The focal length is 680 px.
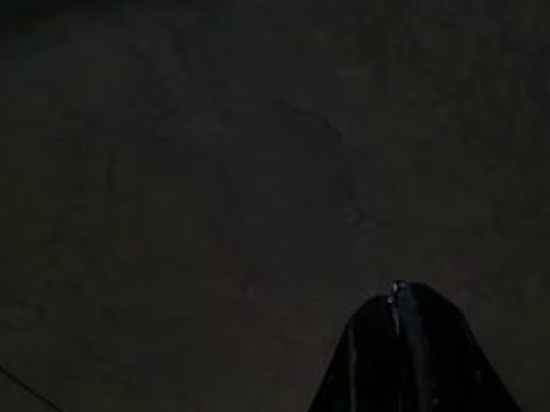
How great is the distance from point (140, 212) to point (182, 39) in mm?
127

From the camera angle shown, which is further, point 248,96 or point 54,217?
point 54,217

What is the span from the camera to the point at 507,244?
18.56 inches

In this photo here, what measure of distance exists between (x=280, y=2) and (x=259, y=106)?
0.06m

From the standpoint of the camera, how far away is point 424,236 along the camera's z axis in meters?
0.46

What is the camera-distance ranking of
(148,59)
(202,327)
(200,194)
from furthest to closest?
(202,327) > (200,194) > (148,59)

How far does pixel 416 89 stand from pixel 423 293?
299 mm

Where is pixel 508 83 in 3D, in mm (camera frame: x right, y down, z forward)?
(131, -69, 373)

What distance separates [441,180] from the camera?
42.4cm

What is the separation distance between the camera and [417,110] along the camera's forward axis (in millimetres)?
383

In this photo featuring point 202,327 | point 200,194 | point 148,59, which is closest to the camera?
point 148,59

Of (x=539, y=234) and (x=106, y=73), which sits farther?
(x=539, y=234)

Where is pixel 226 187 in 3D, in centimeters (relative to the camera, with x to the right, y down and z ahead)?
(-3.0, -1.1, 41.7)

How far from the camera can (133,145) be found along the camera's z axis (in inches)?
15.40

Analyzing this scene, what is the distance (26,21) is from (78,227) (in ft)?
0.47

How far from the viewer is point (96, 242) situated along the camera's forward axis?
44.6 cm

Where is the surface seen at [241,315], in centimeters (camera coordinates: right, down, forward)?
(-2.5, 8.1, 50.9)

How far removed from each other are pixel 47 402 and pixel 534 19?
476 millimetres

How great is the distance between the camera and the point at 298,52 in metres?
0.35

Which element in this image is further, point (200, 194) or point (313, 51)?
point (200, 194)

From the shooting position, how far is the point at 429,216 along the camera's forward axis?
17.53 inches

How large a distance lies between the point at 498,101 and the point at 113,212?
240 millimetres

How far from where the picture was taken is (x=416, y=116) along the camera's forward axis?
38.7 cm
